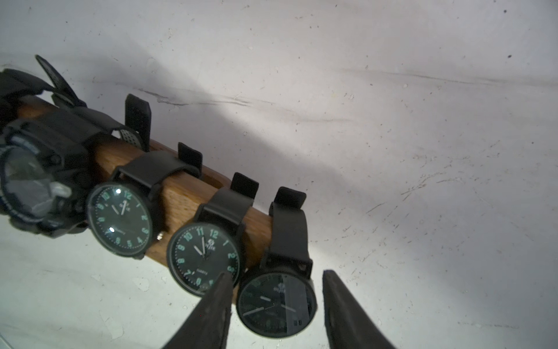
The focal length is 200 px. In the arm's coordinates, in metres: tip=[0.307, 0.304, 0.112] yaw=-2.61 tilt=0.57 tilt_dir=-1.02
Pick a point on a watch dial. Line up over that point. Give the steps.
Watch dial: at (205, 256)
Spot straight below the gripper: (276, 282)
Error right in the image ≈ -0.036 m
Error up in the image ≈ 0.010 m
Image right, in the arm's axes = (cos(yaw), sin(yaw)) = (cos(-2.61), sin(-2.61)) = (-0.862, -0.507)
Image up, in the arm's axes = (-sin(yaw), cos(yaw)) = (0.507, -0.862)
Move = error right × image right + error up × image up = -0.036 × (-0.862, -0.507) + 0.010 × (0.507, -0.862) = (0.036, 0.010) m
Goal = tip + move = (0.307, 0.304) + (0.036, 0.010) = (0.343, 0.314) m
Distance to move = √(0.036² + 0.010²) = 0.037 m
Lined up before moving (within 0.02 m)? 0.037 ≥ 0.02, so no
